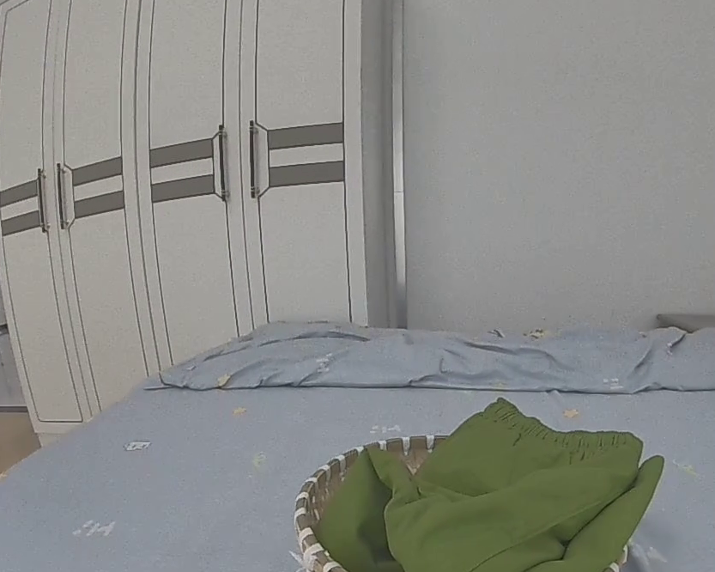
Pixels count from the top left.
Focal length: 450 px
The depth of the surface at (77,268) is 1.66 m.
Comparing the surface at (543,171) with the surface at (496,469), the object at greater depth is the surface at (543,171).
The distance from the camera to the surface at (585,550) is 0.23 m.
The distance of the surface at (496,469) from the surface at (77,268) is about 1.80 m.
The surface at (465,245) has a depth from the camera of 1.88 m.
Judging by eye, the surface at (488,124) is 1.82 m from the camera.
